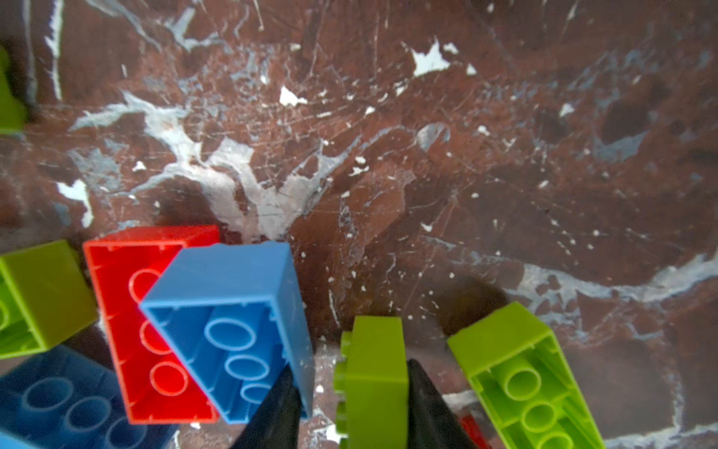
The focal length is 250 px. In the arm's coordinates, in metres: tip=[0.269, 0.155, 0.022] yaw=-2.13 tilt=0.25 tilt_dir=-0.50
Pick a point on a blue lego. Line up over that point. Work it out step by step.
Blue lego: pixel (228, 321)
Going straight down, the gripper lands at: (346, 371)
Gap right in the picture: about -0.031 m
Gap up in the picture: about 0.034 m
Picture right, in the arm's axes = (cos(yaw), sin(yaw)) = (cos(-2.13), sin(-2.13)) = (-0.531, -0.848)
Picture up, in the arm's axes = (-sin(yaw), cos(yaw)) = (0.848, -0.531)
Move = gap right * picture right + gap up * picture up = -0.031 * (-0.531, -0.848) + 0.034 * (0.848, -0.531) = (0.045, 0.008) m
Target = tip + move = (0.269, 0.155) + (0.045, 0.008) = (0.314, 0.163) m
Length of the move = sqrt(0.045^2 + 0.008^2) = 0.046 m
Already lined up (within 0.02 m)? 0.046 >= 0.02, so no
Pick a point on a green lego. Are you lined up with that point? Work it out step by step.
Green lego: pixel (507, 350)
Going straight down, the gripper lands at: (346, 371)
Gap right in the picture: about 0.055 m
Gap up in the picture: about 0.012 m
Picture right, in the arm's axes = (cos(yaw), sin(yaw)) = (cos(-2.13), sin(-2.13)) = (-0.531, -0.848)
Picture up, in the arm's axes = (-sin(yaw), cos(yaw)) = (0.848, -0.531)
Move = gap right * picture right + gap up * picture up = 0.055 * (-0.531, -0.848) + 0.012 * (0.848, -0.531) = (-0.019, -0.053) m
Target = tip + move = (0.269, 0.155) + (-0.019, -0.053) = (0.250, 0.102) m
Length of the move = sqrt((-0.019)^2 + (-0.053)^2) = 0.056 m
Lined up (within 0.02 m)? 0.056 >= 0.02, so no
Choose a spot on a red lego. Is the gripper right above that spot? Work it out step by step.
Red lego: pixel (131, 256)
Going straight down, the gripper lands at: (346, 371)
Gap right in the picture: about -0.073 m
Gap up in the picture: about 0.043 m
Picture right, in the arm's axes = (cos(yaw), sin(yaw)) = (cos(-2.13), sin(-2.13)) = (-0.531, -0.848)
Picture up, in the arm's axes = (-sin(yaw), cos(yaw)) = (0.848, -0.531)
Move = gap right * picture right + gap up * picture up = -0.073 * (-0.531, -0.848) + 0.043 * (0.848, -0.531) = (0.075, 0.039) m
Target = tip + move = (0.269, 0.155) + (0.075, 0.039) = (0.344, 0.194) m
Length of the move = sqrt(0.075^2 + 0.039^2) = 0.085 m
Lined up (within 0.02 m)? 0.085 >= 0.02, so no
